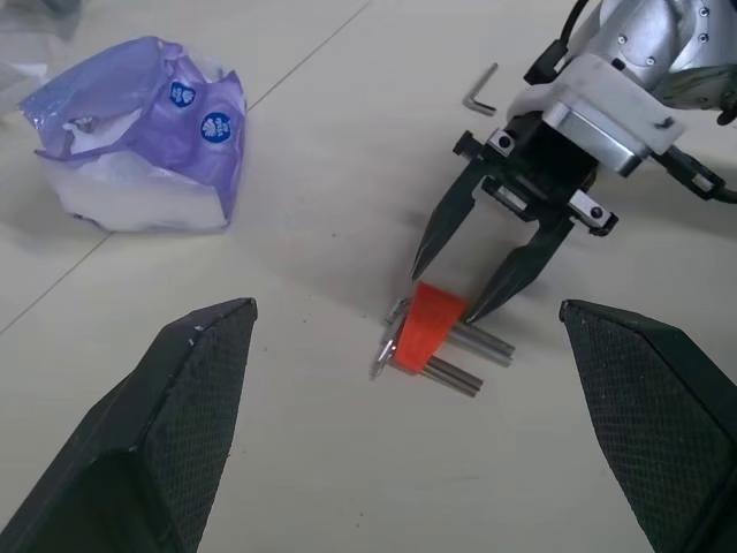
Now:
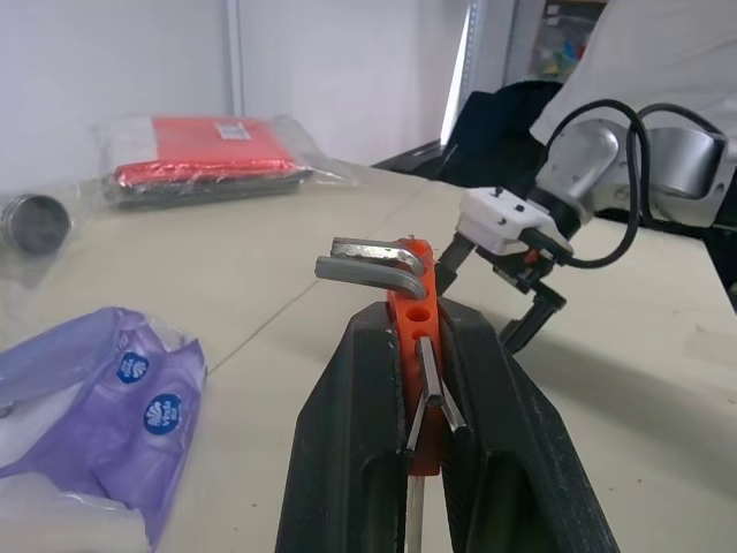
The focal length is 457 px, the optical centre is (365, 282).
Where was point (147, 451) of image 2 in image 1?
[210, 154]
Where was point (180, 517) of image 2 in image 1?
[244, 206]
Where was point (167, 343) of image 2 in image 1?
[207, 76]
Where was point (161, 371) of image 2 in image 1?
[207, 95]
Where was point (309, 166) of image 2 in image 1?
out of view
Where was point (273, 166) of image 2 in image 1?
out of view
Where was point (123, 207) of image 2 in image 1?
out of view
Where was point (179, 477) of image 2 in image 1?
[238, 179]
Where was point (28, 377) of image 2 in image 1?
[99, 91]
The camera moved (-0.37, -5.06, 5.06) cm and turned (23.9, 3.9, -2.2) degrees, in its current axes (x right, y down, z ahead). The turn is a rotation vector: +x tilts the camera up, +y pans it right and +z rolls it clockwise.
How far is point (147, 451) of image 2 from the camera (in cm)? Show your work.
In image 1: (210, 154)
Lens distortion: small
Without the rotation = (210, 154) rotated by (-23.9, -3.9, 2.2) degrees = (181, 341)
Shift in y = 341 - 451 = -110 px
Pixels from centre = 341 - 282 = 59 px
Depth = (focal length * move down - pixels from centre * move ahead) / shift = (457 * (-5.06) - 59 * 5.06) / (-110) = (-2312.42 - 298.54) / (-110) = -2610.96 / (-110) = 23.7 cm
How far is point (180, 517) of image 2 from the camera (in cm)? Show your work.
In image 1: (244, 206)
Lens distortion: small
Without the rotation = (244, 206) rotated by (-23.9, -3.9, 2.2) degrees = (207, 395)
Shift in y = 395 - 517 = -122 px
Pixels from centre = 395 - 282 = 113 px
Depth = (focal length * move down - pixels from centre * move ahead) / shift = (457 * (-5.06) - 113 * 5.06) / (-122) = (-2312.42 - 571.78) / (-122) = -2884.2 / (-122) = 23.6 cm
